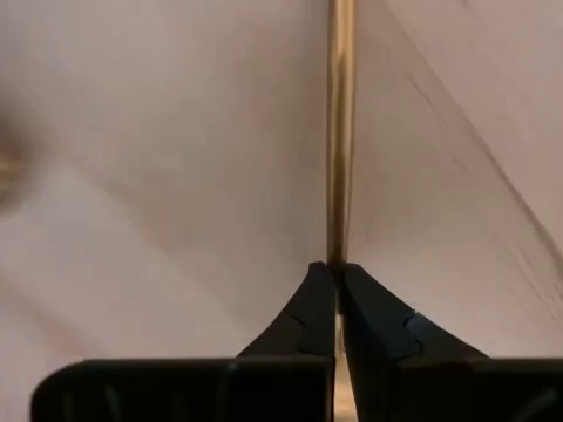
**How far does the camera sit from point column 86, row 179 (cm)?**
11.0 centimetres

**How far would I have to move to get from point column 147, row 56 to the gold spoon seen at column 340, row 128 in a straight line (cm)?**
5.3 centimetres

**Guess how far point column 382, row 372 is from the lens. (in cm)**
6.6 centimetres

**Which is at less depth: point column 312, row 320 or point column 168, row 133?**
Point column 312, row 320

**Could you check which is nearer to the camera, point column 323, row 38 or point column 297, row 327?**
Point column 297, row 327

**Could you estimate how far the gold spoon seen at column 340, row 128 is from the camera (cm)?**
10.1 centimetres

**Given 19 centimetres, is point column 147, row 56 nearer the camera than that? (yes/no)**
Yes

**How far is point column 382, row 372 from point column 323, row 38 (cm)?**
7.9 centimetres

